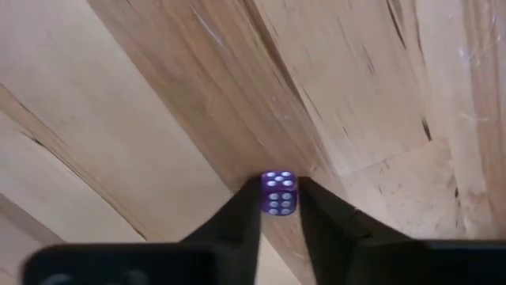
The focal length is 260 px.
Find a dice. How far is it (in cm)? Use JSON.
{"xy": [278, 179], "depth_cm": 10.3}
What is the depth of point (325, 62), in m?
0.09
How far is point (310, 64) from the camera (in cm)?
8.5
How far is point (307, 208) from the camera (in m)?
0.09
